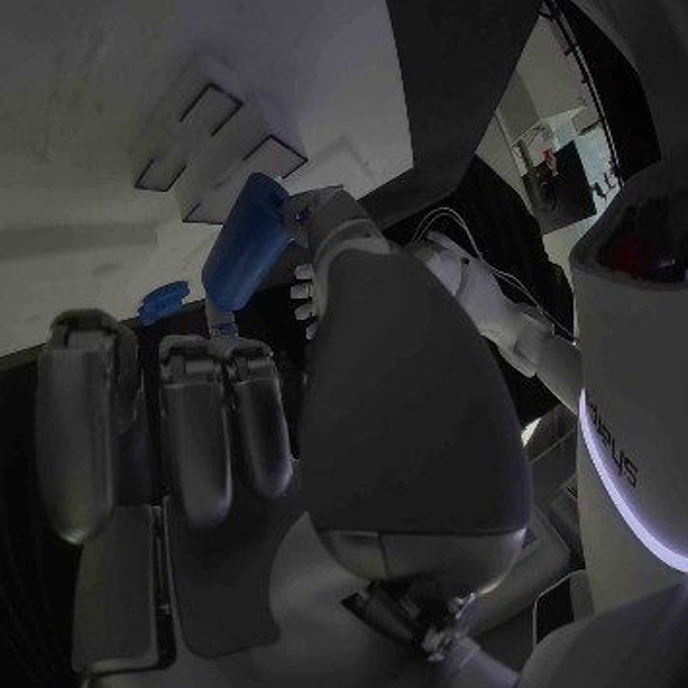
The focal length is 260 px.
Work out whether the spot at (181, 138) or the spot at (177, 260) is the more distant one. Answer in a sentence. Between the spot at (177, 260) and the spot at (181, 138), the one that lies farther from the camera is the spot at (177, 260).
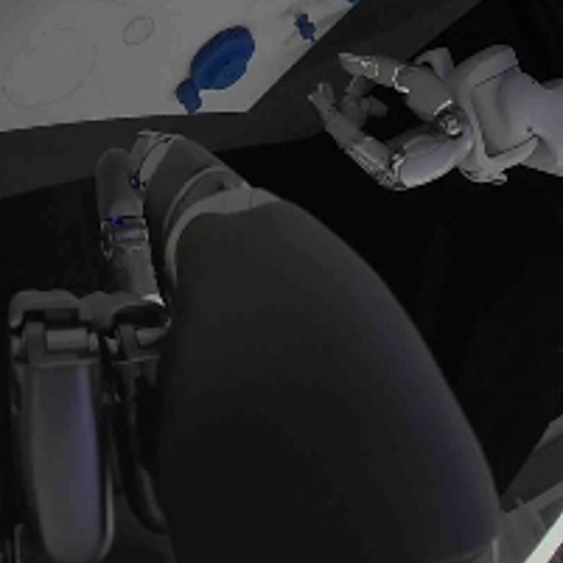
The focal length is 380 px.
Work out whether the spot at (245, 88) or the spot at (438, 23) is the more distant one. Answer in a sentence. Between the spot at (438, 23) and the spot at (245, 88), the one that lies farther from the camera is the spot at (438, 23).
